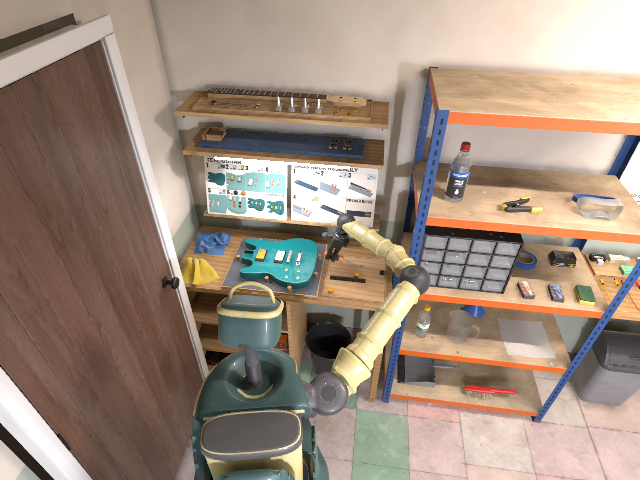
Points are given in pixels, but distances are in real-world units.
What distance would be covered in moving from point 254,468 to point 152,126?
1418 millimetres

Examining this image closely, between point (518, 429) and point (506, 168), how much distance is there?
150.0 centimetres

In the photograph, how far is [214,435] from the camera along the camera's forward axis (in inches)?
42.57

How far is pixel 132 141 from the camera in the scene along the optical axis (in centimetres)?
149.3

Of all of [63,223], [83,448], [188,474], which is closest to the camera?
[63,223]

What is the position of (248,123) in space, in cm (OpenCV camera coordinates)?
(-33.9, -55.2, 199.2)

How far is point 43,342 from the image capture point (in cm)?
115.6

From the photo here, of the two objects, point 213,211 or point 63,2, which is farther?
point 213,211

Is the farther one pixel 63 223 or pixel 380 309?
pixel 380 309

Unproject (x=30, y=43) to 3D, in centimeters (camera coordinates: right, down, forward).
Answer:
(-77.5, -52.6, 112.7)

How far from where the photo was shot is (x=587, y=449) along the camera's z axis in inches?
90.68

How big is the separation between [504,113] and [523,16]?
1.646ft

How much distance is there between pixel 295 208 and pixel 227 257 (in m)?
0.446

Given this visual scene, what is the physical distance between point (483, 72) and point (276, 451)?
5.061 ft

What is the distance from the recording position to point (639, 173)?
6.185 feet

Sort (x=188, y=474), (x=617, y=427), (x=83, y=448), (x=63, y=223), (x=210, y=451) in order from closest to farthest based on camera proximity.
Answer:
(x=210, y=451) < (x=63, y=223) < (x=83, y=448) < (x=188, y=474) < (x=617, y=427)

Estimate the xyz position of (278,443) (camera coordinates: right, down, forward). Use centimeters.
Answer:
(-10.5, 51.6, 106.7)

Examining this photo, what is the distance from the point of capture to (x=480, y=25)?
160.5 centimetres

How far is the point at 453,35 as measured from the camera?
163.9 centimetres

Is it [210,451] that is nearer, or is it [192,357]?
[210,451]

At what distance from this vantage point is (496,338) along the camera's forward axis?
2232 millimetres

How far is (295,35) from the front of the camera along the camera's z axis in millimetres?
1718

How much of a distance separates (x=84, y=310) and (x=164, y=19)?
1.219 m
